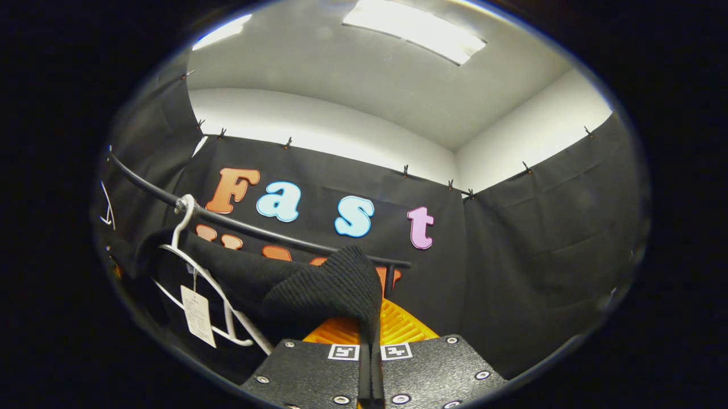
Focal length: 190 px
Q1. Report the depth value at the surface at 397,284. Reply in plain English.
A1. 34.6 in.

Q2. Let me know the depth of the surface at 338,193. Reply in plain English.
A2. 41.4 in, roughly.

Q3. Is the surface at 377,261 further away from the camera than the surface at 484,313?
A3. no

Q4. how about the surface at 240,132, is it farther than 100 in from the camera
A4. no

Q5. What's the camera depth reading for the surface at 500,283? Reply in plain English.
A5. Its depth is about 29.0 in.

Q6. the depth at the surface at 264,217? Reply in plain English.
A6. It's about 34.6 in away.

